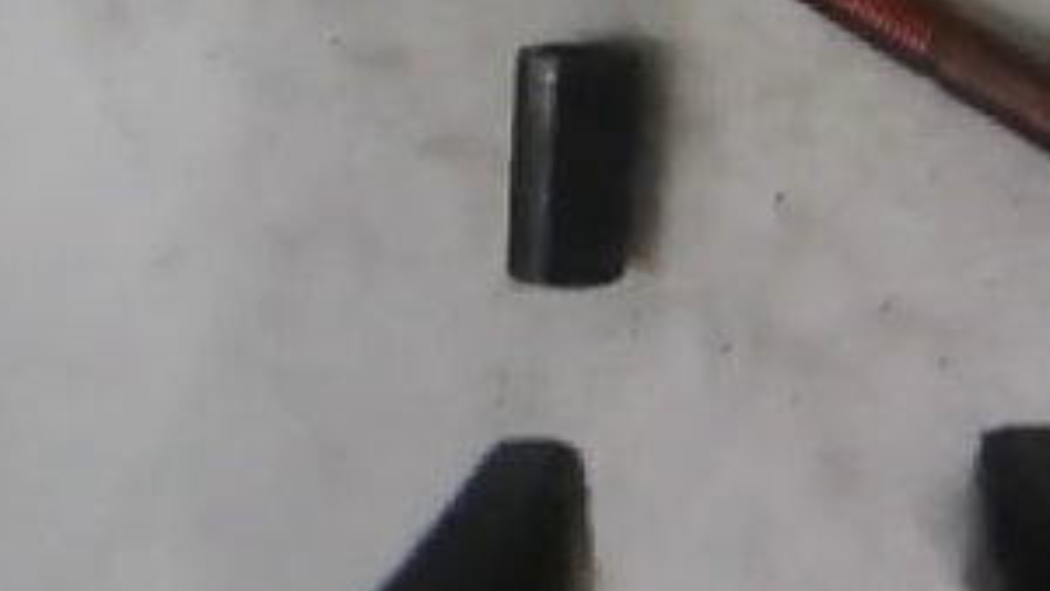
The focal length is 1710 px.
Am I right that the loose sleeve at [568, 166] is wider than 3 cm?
nope
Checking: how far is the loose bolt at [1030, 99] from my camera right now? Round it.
Maybe 21 cm.
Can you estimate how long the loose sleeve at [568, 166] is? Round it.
I'd put the loose sleeve at [568, 166] at 4 cm.
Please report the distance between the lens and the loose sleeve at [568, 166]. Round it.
I'd estimate 25 cm.
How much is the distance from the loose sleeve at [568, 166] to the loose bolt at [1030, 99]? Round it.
About 7 cm apart.
